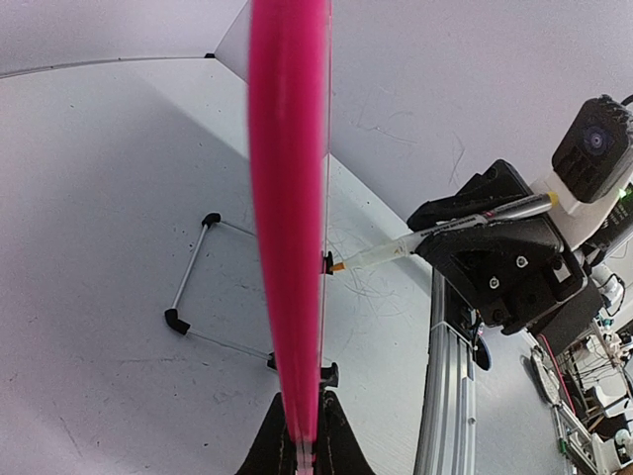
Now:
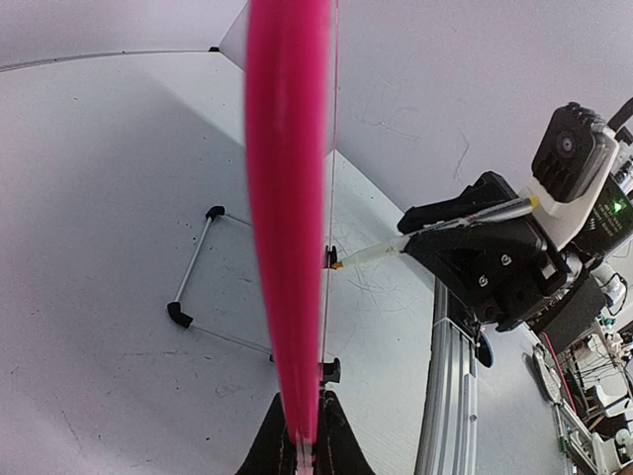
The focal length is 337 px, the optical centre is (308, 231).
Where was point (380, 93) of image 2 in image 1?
[375, 98]
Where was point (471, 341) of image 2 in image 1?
[468, 345]
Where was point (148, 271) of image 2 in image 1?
[145, 278]
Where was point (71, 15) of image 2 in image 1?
[67, 22]
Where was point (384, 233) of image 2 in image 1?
[380, 238]
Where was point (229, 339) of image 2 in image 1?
[227, 346]
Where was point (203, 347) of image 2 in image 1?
[200, 354]
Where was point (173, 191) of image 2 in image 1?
[169, 198]
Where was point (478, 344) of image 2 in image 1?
[475, 348]
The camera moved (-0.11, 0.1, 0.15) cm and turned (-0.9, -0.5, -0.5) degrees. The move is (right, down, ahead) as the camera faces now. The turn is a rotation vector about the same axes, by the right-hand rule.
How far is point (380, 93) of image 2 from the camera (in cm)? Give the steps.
Same point in image 1: (375, 98)
Lens distortion: too large to triangulate
Depth ~ 68.7 cm
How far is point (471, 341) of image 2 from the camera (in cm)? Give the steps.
Same point in image 1: (468, 345)
Lens distortion: too large to triangulate
Depth ~ 54.4 cm
